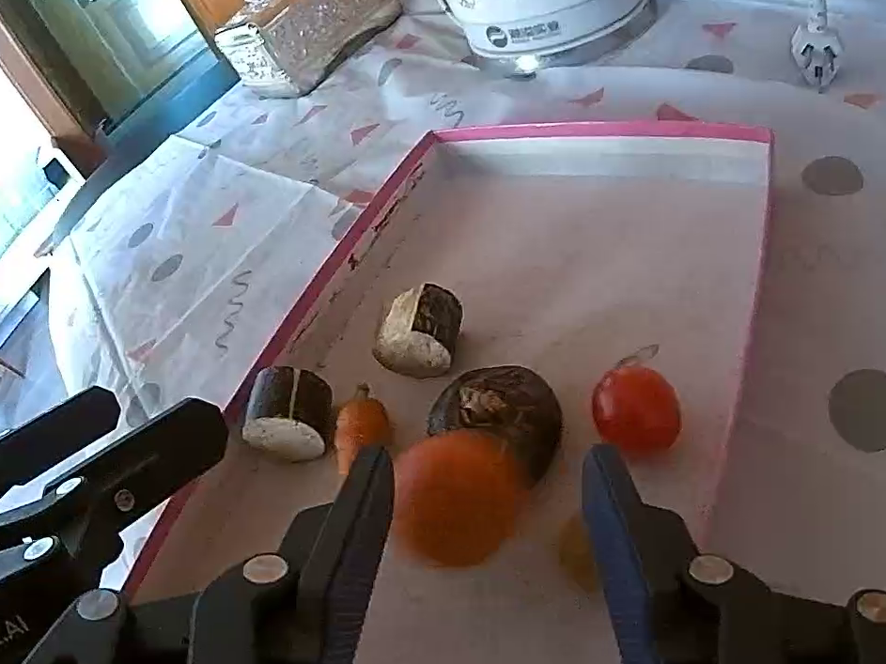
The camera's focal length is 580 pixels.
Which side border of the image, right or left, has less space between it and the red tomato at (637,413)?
Right.
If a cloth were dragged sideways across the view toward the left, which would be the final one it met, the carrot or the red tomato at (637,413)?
The carrot.
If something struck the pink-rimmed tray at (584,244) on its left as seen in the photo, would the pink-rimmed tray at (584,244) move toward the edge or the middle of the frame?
The edge.
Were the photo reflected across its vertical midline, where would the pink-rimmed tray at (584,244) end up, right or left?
Left.
